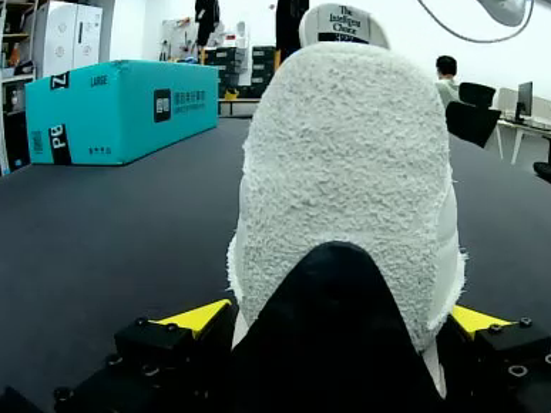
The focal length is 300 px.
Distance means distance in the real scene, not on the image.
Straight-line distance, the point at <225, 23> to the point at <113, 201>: 333.4cm.
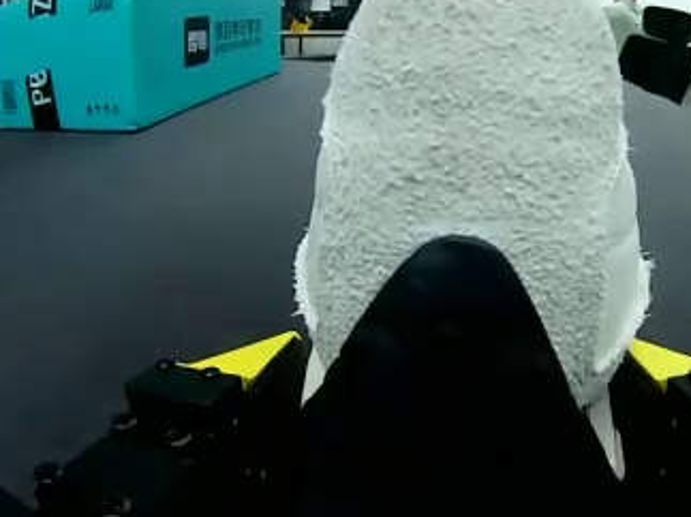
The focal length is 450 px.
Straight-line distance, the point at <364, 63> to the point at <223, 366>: 6.9cm.
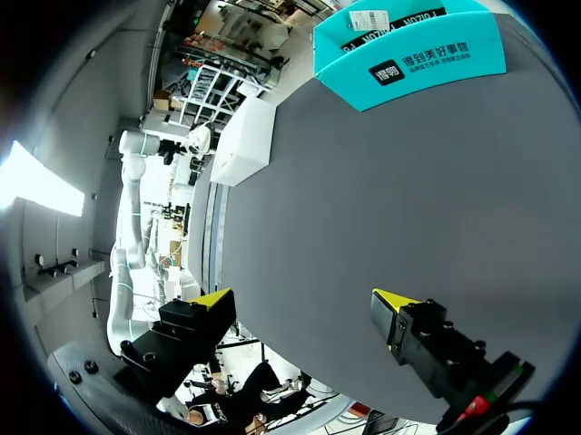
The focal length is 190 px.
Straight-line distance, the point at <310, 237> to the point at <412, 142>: 32.4cm.
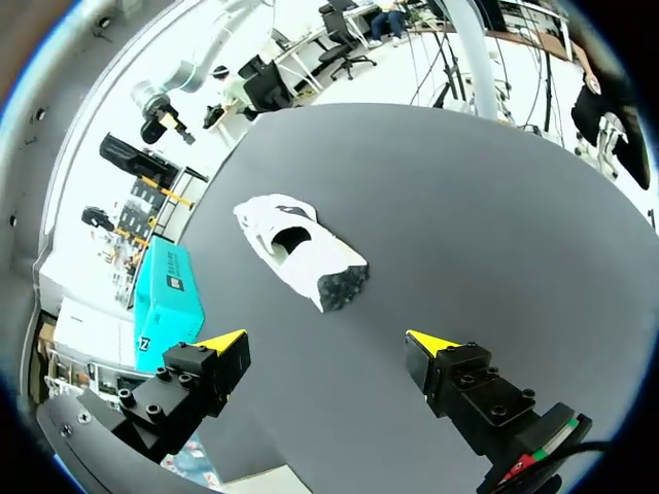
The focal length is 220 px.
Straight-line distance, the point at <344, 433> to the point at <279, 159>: 62.7cm.
